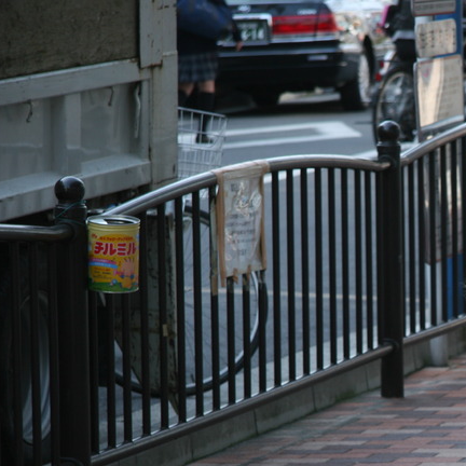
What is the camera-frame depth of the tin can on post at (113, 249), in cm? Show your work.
Edges: (113, 215), (113, 294)
Physical size across the view ≈ 25.6 cm
Size in the image = 294 - 215 = 79 px
Focal length ≈ 3360 px
Distance = focal length * physical size / size in the image = 3360 * 25.6 / 79 = 1088.8 cm
